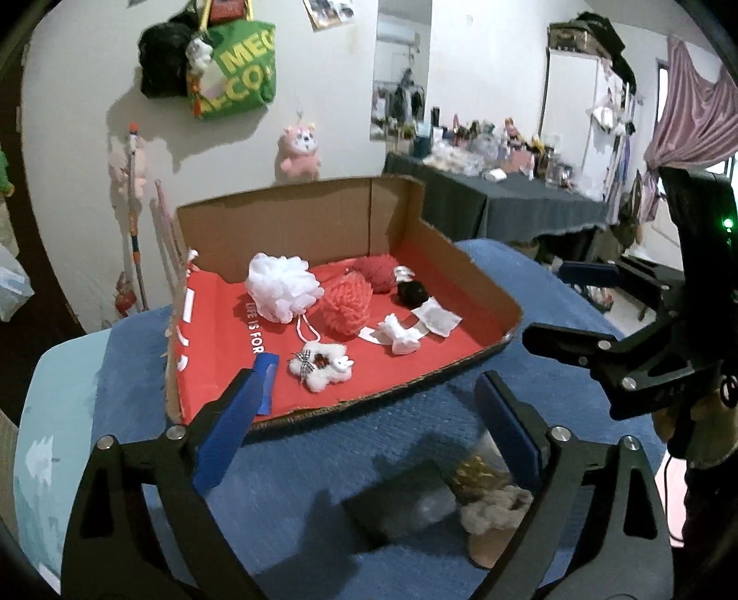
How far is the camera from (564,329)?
122 millimetres

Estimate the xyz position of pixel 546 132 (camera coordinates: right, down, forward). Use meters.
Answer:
(1.278, -1.148, 1.473)

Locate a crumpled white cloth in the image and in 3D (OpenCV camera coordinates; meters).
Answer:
(399, 337), at (0.037, 0.047, 0.311)

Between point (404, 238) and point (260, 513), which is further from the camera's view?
point (404, 238)

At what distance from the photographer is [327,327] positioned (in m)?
0.339

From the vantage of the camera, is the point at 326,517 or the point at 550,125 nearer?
the point at 326,517

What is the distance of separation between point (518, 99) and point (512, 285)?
5.566 ft

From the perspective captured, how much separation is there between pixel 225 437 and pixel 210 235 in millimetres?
341

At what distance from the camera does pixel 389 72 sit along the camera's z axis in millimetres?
1019

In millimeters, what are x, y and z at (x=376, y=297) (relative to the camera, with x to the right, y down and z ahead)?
(14, 5, 396)

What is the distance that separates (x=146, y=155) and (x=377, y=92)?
41.31 inches

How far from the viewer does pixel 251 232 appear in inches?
14.57

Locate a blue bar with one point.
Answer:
(268, 379)

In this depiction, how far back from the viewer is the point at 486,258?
512 mm

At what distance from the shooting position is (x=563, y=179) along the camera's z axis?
3.768 feet

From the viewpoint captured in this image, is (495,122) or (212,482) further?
(495,122)

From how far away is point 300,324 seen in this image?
0.341 metres

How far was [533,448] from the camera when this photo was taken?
62mm

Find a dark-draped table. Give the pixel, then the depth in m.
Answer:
(508, 203), 0.837 m

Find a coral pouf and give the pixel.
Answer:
(346, 300)

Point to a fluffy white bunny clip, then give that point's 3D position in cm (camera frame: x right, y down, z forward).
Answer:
[323,365], at (-4.3, 7.2, 28.1)

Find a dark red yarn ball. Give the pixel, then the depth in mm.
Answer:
(376, 273), 396 mm

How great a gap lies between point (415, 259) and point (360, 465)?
0.325 m
